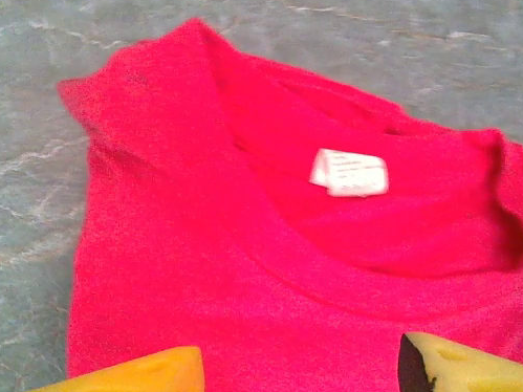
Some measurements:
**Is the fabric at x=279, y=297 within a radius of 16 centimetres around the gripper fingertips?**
yes

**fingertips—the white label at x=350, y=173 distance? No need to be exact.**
about 9 centimetres

